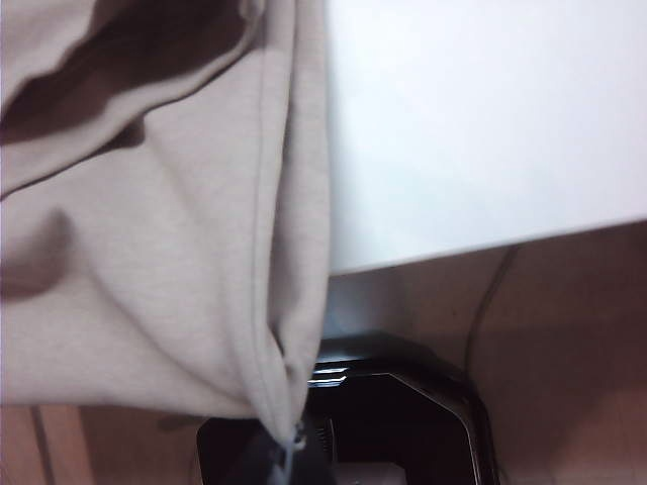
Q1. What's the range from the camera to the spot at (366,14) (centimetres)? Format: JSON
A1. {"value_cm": 12.9}

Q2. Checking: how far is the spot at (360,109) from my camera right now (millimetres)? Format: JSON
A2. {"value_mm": 131}

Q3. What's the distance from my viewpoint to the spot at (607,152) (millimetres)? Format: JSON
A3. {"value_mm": 112}

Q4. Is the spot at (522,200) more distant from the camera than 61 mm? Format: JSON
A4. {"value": true}

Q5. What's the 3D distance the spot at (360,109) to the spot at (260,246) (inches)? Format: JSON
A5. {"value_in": 1.9}

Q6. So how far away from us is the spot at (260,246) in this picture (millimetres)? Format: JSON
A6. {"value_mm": 124}

